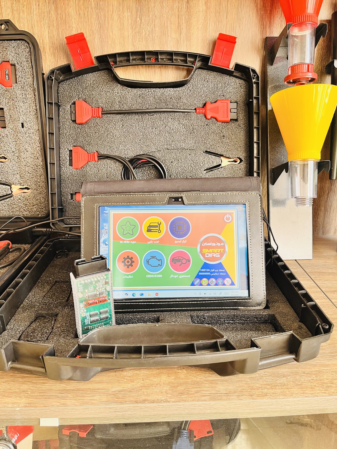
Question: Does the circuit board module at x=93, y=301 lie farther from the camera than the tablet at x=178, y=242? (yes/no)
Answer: No.

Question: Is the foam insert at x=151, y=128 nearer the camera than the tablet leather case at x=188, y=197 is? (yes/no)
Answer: No.

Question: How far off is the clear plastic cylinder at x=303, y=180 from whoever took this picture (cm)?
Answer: 64.6 centimeters.

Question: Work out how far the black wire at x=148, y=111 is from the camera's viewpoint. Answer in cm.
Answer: 70.9 centimeters.

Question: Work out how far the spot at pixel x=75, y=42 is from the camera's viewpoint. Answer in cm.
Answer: 69.9 centimeters.

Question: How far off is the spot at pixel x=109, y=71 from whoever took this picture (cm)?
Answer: 71.3 centimeters.

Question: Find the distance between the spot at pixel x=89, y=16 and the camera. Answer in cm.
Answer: 72.2 centimeters.

